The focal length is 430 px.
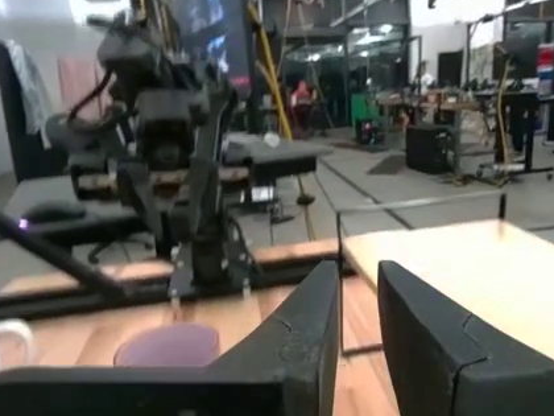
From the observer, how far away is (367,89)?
18.106ft

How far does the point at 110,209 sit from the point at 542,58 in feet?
15.773

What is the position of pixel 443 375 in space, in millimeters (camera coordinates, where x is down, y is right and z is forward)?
(25, 25, 62)

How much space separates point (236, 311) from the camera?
2.084 ft

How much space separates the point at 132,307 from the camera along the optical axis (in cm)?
67.6

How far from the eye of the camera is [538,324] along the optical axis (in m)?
0.273

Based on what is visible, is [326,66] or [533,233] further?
[326,66]

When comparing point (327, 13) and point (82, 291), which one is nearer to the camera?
point (82, 291)

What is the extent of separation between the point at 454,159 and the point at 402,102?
4.120ft

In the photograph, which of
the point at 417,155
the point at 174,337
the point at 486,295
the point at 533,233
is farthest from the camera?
the point at 417,155

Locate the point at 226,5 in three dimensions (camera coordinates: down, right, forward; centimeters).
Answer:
(-47.5, -11.7, 101.5)

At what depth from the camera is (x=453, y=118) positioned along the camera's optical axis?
4697 mm

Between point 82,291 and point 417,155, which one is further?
point 417,155

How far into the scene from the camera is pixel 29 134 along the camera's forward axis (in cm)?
377.3

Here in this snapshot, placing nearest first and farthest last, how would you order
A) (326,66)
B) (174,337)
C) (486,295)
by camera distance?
(486,295) → (174,337) → (326,66)

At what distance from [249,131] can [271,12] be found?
4.661 meters

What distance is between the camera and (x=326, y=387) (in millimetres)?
69

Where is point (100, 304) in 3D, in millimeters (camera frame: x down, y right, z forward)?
(144, -260, 670)

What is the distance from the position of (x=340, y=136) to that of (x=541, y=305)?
5529 millimetres

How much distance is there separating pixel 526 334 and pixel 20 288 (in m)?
0.769

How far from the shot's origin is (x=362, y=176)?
4.917 metres

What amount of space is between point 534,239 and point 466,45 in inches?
214.57

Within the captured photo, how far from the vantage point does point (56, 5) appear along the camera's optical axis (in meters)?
5.037
